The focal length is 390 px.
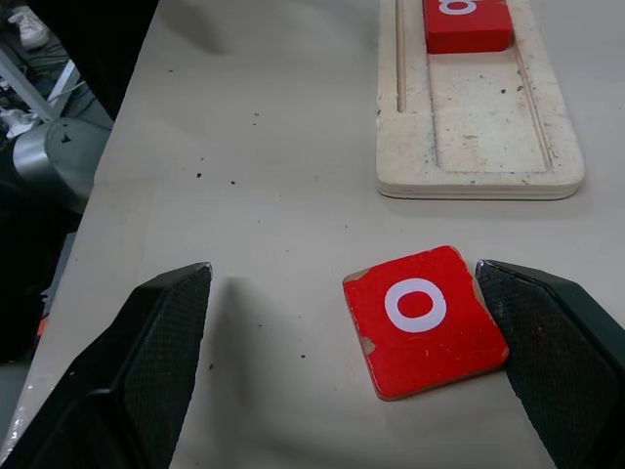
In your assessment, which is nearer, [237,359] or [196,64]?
[237,359]

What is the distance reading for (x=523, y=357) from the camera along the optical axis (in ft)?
0.26

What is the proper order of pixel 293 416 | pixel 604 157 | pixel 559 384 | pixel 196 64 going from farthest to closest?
1. pixel 196 64
2. pixel 604 157
3. pixel 293 416
4. pixel 559 384

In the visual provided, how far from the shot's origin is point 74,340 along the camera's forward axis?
0.11m

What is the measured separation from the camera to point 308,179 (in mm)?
129

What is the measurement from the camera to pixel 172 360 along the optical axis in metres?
0.07

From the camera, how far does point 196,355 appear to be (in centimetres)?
8.5

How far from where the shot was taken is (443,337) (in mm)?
90

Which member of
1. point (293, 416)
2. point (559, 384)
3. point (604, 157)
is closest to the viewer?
point (559, 384)

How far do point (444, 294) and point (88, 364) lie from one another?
0.08 metres

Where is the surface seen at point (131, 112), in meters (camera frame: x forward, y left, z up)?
(0.162, 0.074, 0.051)

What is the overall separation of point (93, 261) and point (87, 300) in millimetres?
14

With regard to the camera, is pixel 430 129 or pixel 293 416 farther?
pixel 430 129

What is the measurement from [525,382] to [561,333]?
18 mm

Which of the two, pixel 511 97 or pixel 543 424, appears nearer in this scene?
pixel 543 424

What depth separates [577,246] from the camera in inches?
4.01

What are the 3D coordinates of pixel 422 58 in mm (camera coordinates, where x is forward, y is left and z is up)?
(146, -44, 67)

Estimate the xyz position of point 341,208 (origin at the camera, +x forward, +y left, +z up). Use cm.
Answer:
(12.0, -1.1, 0.8)

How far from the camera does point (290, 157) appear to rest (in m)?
0.14

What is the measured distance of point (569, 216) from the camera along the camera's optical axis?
0.349 feet

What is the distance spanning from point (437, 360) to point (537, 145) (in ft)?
0.25

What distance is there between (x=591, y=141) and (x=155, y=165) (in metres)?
0.15

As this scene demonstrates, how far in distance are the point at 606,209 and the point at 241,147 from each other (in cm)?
11.5
